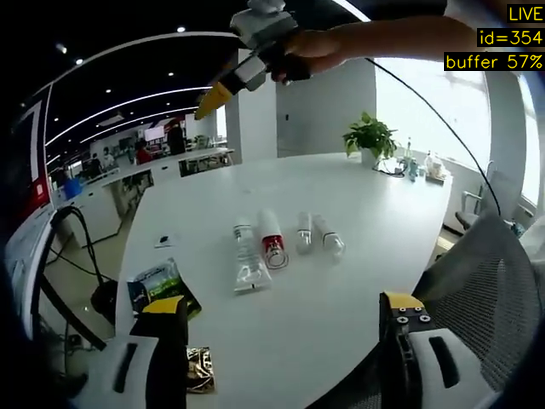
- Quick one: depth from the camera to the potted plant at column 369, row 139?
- 96.5 cm
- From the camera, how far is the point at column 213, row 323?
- 19.0 cm
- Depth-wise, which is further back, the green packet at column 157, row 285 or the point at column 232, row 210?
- the point at column 232, row 210
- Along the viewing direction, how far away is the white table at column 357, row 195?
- 57.6 cm
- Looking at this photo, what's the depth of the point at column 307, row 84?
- 266.4 cm
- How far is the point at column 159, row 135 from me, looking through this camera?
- 361.8 cm
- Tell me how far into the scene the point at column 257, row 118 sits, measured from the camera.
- 254.6 cm
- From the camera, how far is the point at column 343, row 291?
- 23.4 cm
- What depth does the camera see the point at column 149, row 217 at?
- 47.5 cm
